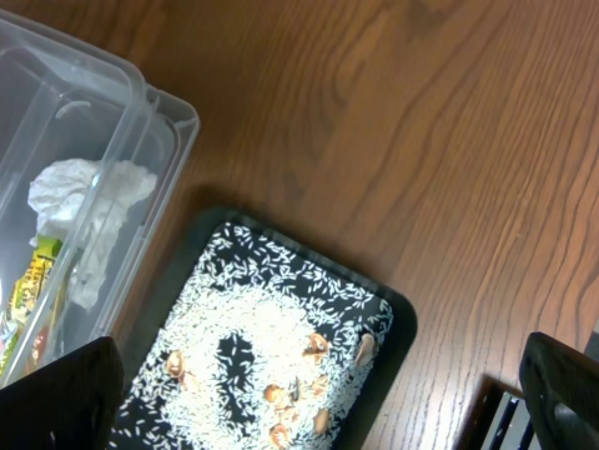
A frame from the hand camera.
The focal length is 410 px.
depth at point (554, 396) (metres) = 0.08
d(point (575, 329), point (211, 204)) (metres) = 0.32
depth to point (575, 329) (metres) = 0.33
point (283, 33) to point (34, 403) depth separation (metres) = 0.29
viewer distance to point (352, 299) (metres) = 0.33
